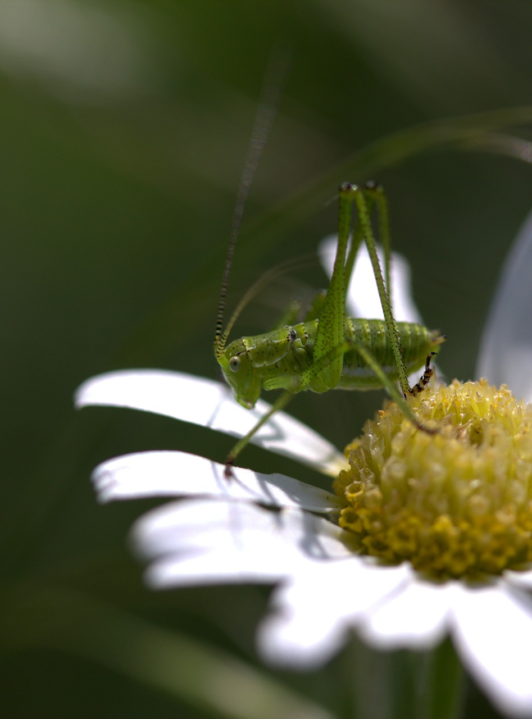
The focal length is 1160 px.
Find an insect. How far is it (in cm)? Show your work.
Position in the image: (331, 331)
Edge pixels: (227, 474), (389, 239)
Span in the image = √((389 − 227)² + (474 − 239)²) = 285 px
True span ≈ 1.5 cm
Depth = focal length × true span ÷ span in the image = 1160 × 1.5 ÷ 285 = 6.1 cm
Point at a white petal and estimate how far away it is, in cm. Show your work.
Position in the image: (210, 413)
Edge pixels: (83, 382), (342, 456)
Span in the image = √((342 − 83)² + (456 − 382)²) = 269 px
True span ≈ 1.5 cm
Depth = focal length × true span ÷ span in the image = 1160 × 1.5 ÷ 269 = 6.5 cm
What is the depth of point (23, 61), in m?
0.068
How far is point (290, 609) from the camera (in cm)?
4.4
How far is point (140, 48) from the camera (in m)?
0.072
